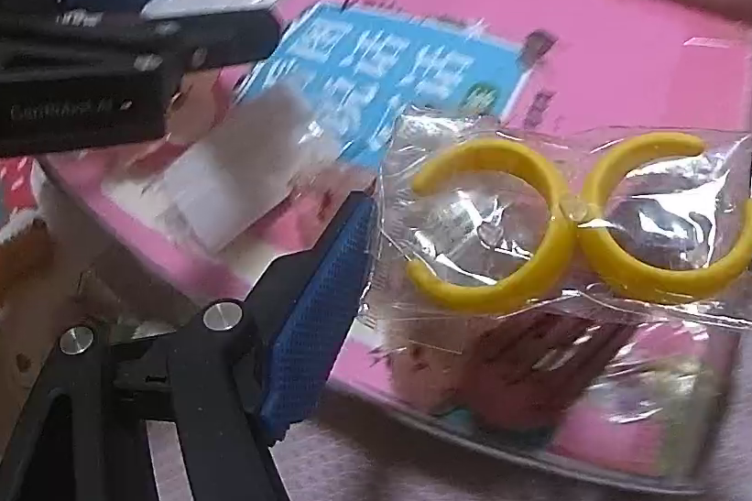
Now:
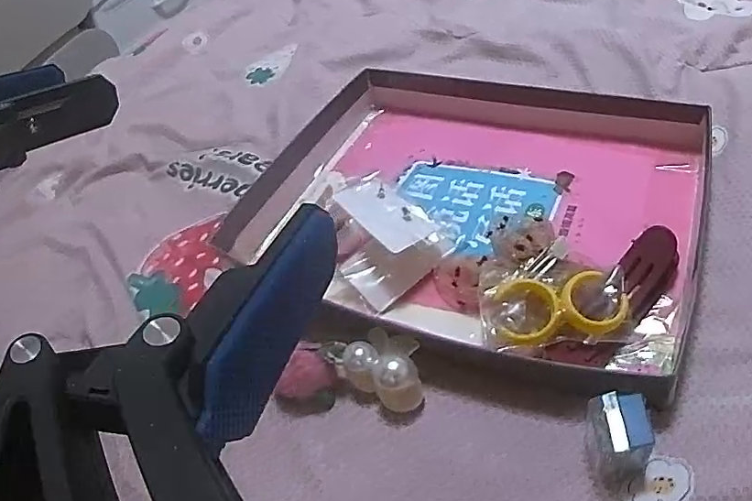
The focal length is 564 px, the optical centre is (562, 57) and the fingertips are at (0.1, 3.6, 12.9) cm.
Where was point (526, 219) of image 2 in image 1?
[463, 111]
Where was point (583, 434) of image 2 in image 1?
out of view
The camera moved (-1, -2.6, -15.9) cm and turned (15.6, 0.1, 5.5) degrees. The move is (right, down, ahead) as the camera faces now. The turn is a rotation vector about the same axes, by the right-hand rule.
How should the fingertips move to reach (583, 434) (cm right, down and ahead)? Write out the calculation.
In image 1: out of view, so can't triangulate
Estimated depth: about 23.8 cm
Right of the camera: about 1.1 cm
Down from the camera: about 19.1 cm
From the fingertips = (right, down, depth) - fingertips = (1.1, 19.1, 23.8) - (0.1, 3.6, 12.9) = (1.0, 15.5, 10.9) cm
Between the fingers? no
